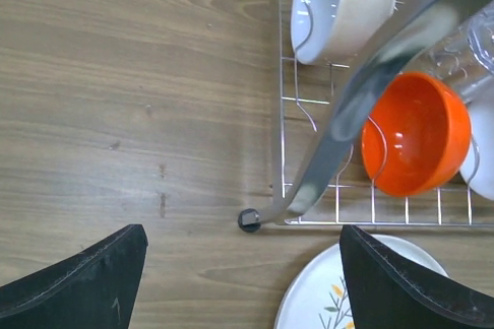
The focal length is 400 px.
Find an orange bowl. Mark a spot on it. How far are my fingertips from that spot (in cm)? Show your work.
Where the fingertips would meet: at (241, 233), depth ≈ 14.9 cm
Orange bowl: at (420, 115), depth ≈ 36.9 cm
Ahead = object depth - fingertip depth = 36.9 - 14.9 = 22.0 cm
Right of the fingertips ≈ 15.7 cm
Down from the fingertips ≈ -8.3 cm
Total distance = sqrt(ahead^2 + right^2 + down^2) = sqrt(22.0^2 + 15.7^2 + (-8.3)^2) = 28.3 cm
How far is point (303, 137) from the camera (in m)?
0.430
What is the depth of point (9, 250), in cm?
34.5
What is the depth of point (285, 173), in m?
0.417
